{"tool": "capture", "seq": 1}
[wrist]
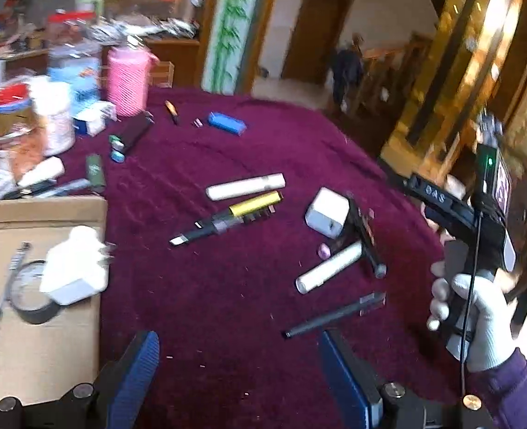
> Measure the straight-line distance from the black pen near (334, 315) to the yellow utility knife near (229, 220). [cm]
Around 15.7 cm.
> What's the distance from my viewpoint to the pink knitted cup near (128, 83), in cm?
About 45.8 cm.
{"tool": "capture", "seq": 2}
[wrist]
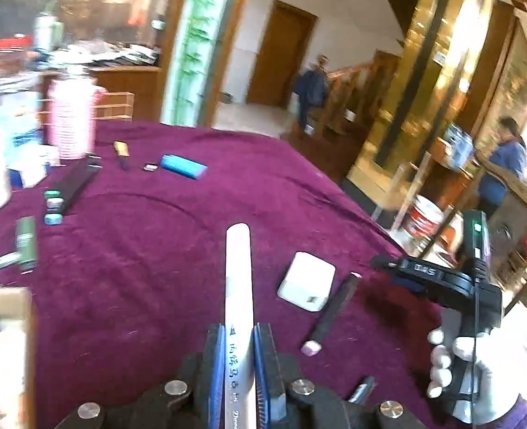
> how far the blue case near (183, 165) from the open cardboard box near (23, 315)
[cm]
Close to 34.3 cm.
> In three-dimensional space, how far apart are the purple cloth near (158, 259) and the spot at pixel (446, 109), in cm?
Roughly 228.7 cm.
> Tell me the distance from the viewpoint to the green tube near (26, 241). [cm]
The depth is 22.9 cm.
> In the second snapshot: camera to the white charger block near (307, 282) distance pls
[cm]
29.0 cm from the camera.
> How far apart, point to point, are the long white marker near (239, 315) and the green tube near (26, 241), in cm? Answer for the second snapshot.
roughly 26.9 cm
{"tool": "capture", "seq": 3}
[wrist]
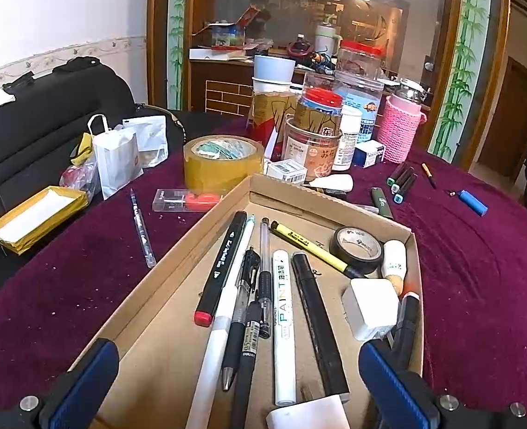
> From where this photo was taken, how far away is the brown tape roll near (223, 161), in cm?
Roughly 33.4 cm from the viewpoint.
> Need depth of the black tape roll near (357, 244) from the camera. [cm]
Looks like 29.2 cm.
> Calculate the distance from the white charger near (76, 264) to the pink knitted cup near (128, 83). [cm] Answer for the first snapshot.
Straight line: 42.0 cm.
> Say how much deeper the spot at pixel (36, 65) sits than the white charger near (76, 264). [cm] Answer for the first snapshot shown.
The gap is 62.9 cm.
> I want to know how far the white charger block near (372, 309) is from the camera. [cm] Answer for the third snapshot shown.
Estimated at 20.7 cm.
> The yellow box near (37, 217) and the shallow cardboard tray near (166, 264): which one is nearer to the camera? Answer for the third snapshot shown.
The shallow cardboard tray is the nearer one.
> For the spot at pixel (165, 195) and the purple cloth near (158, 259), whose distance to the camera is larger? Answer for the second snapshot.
The spot at pixel (165, 195) sits farther back.
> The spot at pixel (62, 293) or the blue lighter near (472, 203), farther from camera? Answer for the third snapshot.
The blue lighter near (472, 203), by depth.
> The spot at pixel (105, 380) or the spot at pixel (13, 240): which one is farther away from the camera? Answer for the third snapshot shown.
The more distant is the spot at pixel (13, 240).
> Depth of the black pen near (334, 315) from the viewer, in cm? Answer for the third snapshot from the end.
Close to 26.5 cm.
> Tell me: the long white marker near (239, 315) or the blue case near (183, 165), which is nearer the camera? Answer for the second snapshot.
The long white marker is the nearer one.
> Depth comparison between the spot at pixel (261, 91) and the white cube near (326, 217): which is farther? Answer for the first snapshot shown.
The spot at pixel (261, 91).
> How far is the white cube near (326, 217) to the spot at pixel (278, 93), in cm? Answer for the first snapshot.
About 377.5 cm.
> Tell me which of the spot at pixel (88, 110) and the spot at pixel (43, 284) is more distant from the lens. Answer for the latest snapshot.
It's the spot at pixel (88, 110).
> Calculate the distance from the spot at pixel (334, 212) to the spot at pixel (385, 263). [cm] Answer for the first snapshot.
~9.8 cm
